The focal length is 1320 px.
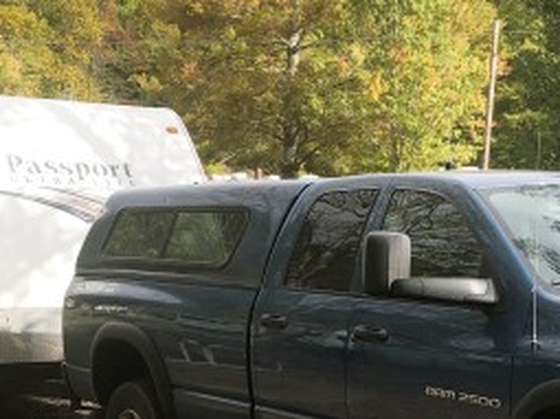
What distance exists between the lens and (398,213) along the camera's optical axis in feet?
19.4

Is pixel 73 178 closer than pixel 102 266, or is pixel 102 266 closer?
pixel 102 266

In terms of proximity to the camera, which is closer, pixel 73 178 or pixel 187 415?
pixel 187 415

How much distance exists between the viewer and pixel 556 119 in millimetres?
31436

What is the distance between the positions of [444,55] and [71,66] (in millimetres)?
25818

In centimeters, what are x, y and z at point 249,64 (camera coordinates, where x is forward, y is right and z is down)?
(3238, -72, -350)

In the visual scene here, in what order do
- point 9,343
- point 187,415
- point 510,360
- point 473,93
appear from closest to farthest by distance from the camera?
point 510,360 → point 187,415 → point 9,343 → point 473,93

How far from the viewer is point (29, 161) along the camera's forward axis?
1022 cm

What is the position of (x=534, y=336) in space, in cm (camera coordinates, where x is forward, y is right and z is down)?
(488, 96, 48)

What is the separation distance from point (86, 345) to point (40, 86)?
4208 centimetres

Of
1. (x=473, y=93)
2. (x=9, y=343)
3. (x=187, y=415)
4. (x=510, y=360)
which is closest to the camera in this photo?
(x=510, y=360)

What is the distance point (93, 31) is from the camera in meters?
64.6

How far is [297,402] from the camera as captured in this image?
19.9 feet

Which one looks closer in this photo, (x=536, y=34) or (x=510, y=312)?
(x=510, y=312)

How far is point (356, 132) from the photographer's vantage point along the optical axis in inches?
1203

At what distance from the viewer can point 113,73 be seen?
201 ft

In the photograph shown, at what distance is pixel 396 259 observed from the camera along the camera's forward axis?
17.2ft

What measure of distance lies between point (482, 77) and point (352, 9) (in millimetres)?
5013

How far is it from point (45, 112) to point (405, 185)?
17.1 feet

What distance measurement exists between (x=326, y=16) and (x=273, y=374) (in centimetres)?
2612

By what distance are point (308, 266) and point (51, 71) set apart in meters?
44.8

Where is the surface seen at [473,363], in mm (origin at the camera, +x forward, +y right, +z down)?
(5099, 756, 603)

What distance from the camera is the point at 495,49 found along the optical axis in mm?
31426
